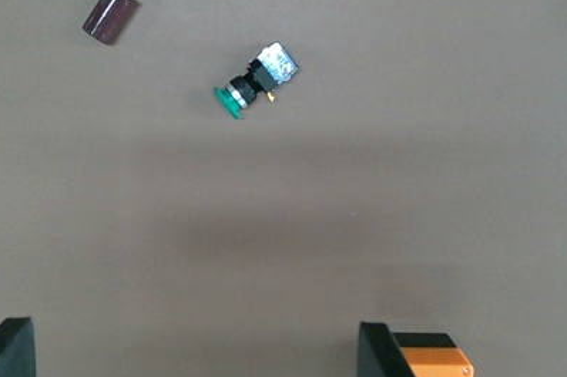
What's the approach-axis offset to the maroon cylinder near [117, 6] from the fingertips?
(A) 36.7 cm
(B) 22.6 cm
A
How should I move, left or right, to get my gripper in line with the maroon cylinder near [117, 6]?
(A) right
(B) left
B
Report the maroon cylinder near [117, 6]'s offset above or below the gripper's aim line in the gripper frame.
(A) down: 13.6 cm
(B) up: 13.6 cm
B
